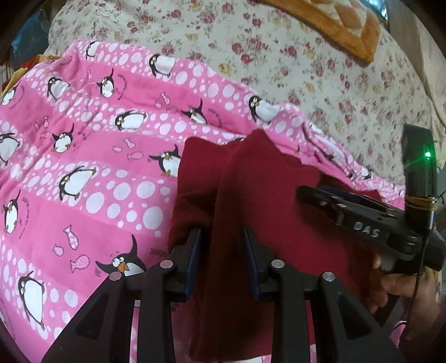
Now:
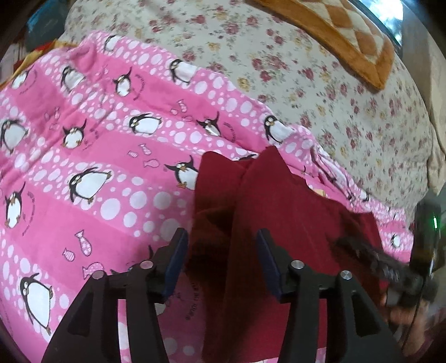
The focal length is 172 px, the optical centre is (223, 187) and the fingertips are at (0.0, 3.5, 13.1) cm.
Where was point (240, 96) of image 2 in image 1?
[221, 80]
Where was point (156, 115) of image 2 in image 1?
[141, 110]
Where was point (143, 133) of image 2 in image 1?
[128, 128]
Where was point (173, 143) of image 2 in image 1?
[158, 135]
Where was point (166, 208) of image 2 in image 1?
[149, 197]
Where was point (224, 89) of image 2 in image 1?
[204, 76]
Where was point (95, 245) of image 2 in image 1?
[81, 239]
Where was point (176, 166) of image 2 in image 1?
[160, 155]
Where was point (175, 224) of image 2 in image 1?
[158, 212]
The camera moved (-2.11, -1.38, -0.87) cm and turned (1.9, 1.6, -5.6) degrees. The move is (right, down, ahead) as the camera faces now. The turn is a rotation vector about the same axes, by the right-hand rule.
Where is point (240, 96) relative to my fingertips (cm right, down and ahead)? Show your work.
In image 1: (221, 80)
Lens distortion: noticeable, but triangulation still works here
With the camera's turn undone = (221, 80) rotated by (-1.9, -1.6, 5.6) degrees = (226, 88)
Shift in x = 226 - 240 = -14 px
Pixels from centre = 226 - 223 = 3 px
Depth = (focal length × move right - pixels from centre × move ahead) / shift = (172 × (-2.11) - 3 × (-0.87)) / (-14) = (-362.92 - (-2.61)) / (-14) = -360.31 / (-14) = 25.7 cm
Right of the camera ≈ 2.9 cm
Down from the camera ≈ -15.2 cm
From the fingertips = (right, down, depth) - fingertips = (2.9, -15.2, 25.7) - (0.0, 3.5, 13.1) = (2.9, -18.7, 12.6) cm
Would the fingertips close on that exact spot? no
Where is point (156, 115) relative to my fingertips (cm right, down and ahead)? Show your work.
In image 1: (141, 110)
Lens distortion: too large to triangulate
Estimated depth ≈ 25.4 cm
Right of the camera ≈ -11.1 cm
Down from the camera ≈ -12.0 cm
From the fingertips = (right, down, depth) - fingertips = (-11.1, -12.0, 25.4) - (0.0, 3.5, 13.1) = (-11.1, -15.5, 12.3) cm
Would the fingertips close on that exact spot? no
